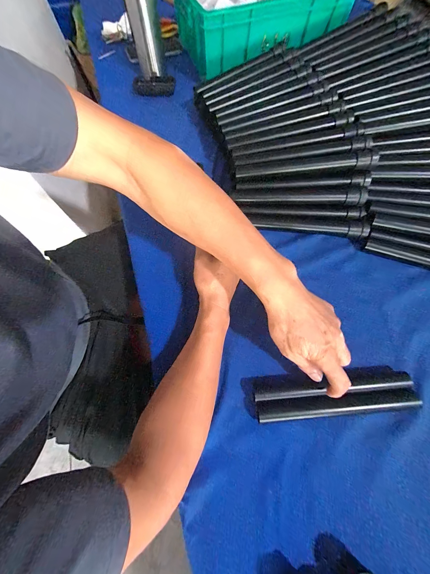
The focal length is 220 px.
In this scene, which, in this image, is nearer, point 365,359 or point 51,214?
point 365,359

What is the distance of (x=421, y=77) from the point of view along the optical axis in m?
0.450

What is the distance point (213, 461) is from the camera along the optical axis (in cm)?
30.7

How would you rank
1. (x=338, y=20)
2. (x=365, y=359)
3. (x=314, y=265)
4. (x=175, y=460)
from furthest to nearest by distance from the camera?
(x=338, y=20) → (x=314, y=265) → (x=365, y=359) → (x=175, y=460)

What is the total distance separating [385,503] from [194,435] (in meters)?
0.245

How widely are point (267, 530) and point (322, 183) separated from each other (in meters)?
0.532

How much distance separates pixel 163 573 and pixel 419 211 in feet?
4.137

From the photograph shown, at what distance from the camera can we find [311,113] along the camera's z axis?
0.451m

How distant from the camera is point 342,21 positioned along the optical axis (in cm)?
54.9

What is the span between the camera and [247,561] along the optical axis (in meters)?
0.256

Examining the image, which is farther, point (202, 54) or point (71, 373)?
point (202, 54)

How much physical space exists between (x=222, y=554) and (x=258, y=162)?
574mm

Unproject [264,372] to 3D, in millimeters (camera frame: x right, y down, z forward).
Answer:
(76, 130, 342)

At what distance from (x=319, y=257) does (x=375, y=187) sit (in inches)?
6.67

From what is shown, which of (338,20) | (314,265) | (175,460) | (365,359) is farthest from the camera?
(338,20)

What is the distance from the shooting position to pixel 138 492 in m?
0.212

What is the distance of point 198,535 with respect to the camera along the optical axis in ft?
0.872

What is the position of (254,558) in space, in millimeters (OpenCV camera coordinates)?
(46, 313, 257)

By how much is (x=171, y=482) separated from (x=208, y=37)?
0.830 m

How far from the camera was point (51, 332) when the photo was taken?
282 mm

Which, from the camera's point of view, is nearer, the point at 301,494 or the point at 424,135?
the point at 301,494

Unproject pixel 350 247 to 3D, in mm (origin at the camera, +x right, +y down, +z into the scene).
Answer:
(250, -73, 414)

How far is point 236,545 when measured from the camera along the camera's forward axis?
26.5 centimetres
